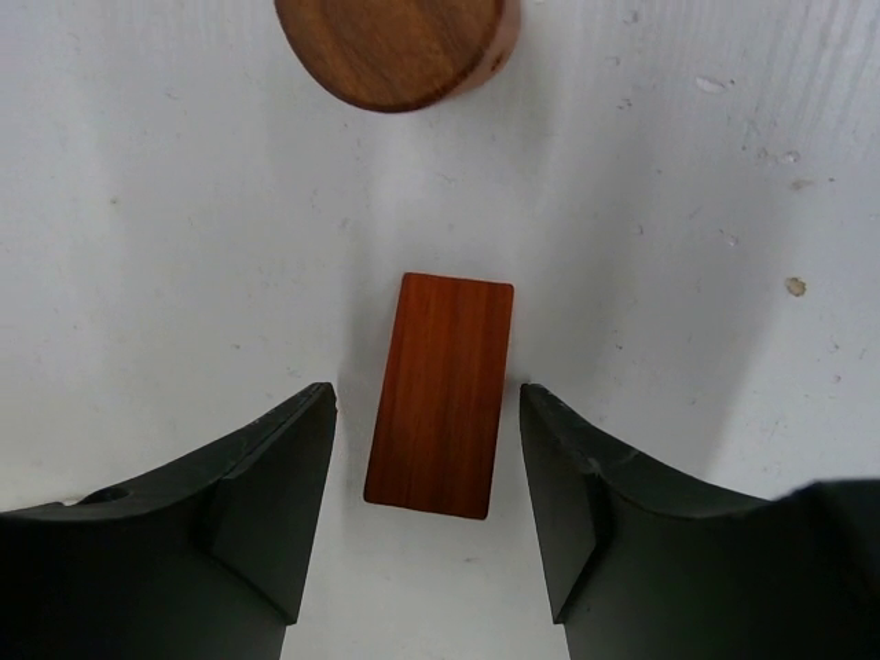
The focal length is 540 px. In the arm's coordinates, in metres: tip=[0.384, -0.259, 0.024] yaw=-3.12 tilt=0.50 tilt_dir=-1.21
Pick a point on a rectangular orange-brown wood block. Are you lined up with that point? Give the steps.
Rectangular orange-brown wood block: at (432, 457)
Where the gripper would land: (422, 396)
Gap right in the image: about 0.008 m
Gap up in the image: about 0.000 m
Image right, in the arm's axes = (cos(yaw), sin(yaw)) = (cos(-3.12), sin(-3.12)) = (-1.000, -0.022)
Image up, in the arm's axes = (-sin(yaw), cos(yaw)) = (0.022, -1.000)
Move = gap right * image right + gap up * image up = 0.008 * (-1.000, -0.022) + 0.000 * (0.022, -1.000) = (-0.008, 0.000) m
Goal = tip + move = (0.384, -0.259) + (-0.008, 0.000) = (0.376, -0.259) m
Length of the move = sqrt((-0.008)^2 + 0.000^2) = 0.008 m
Lined up (within 0.02 m)? 0.008 < 0.02, so yes
